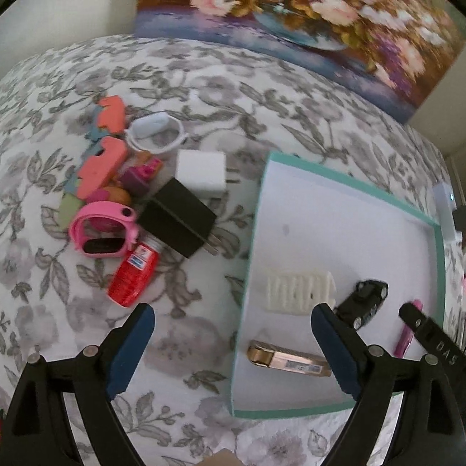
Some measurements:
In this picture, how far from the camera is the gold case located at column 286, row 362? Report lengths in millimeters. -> Around 154 millimeters.
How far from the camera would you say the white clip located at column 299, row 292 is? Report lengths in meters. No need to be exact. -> About 0.15 meters from the camera.
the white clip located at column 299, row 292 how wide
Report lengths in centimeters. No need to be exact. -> Probably around 3 centimeters.
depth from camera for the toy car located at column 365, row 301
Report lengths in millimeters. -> I'd estimate 171 millimeters.
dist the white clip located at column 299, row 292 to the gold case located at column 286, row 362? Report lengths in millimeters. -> That's roughly 61 millimeters.
